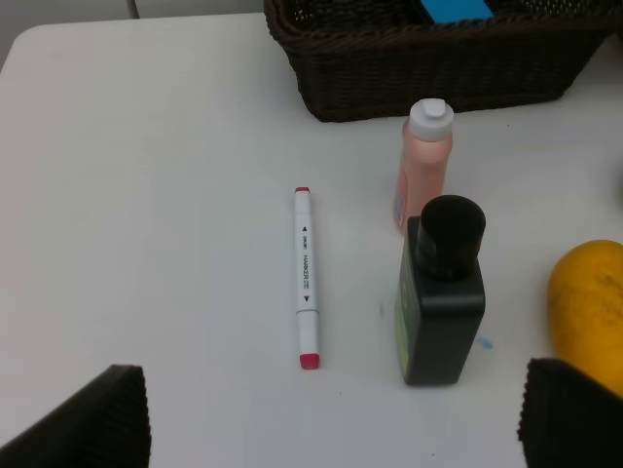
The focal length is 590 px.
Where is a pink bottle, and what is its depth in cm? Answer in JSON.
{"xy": [423, 161], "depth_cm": 38.7}
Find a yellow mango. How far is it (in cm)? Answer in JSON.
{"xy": [590, 302], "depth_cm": 35.4}
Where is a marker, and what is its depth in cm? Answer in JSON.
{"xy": [305, 278], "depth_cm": 41.5}
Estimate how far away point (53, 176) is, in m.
0.498
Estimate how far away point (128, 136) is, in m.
0.525
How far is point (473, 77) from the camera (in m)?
0.496
